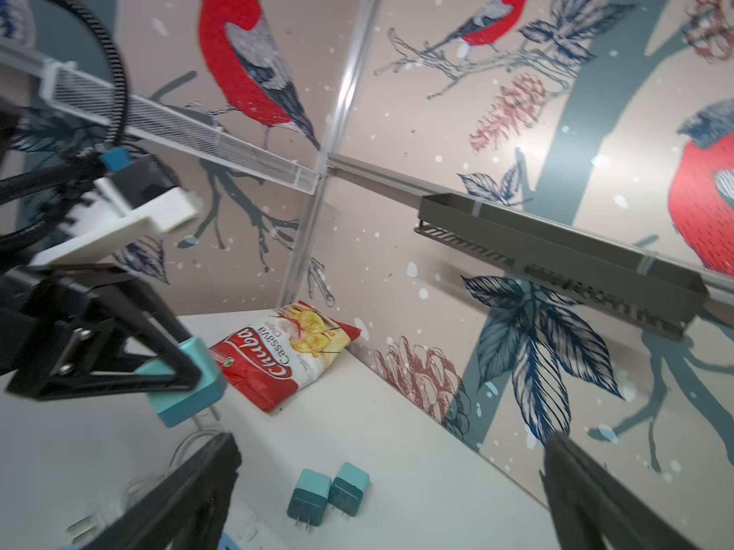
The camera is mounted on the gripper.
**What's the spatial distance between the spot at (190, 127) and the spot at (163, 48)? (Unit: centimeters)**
12.3 cm

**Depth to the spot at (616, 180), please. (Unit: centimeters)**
49.5 cm

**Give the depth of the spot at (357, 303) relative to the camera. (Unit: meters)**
0.829 m

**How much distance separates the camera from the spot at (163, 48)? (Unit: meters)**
0.571 m

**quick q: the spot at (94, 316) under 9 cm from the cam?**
no

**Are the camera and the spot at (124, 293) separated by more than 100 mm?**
yes

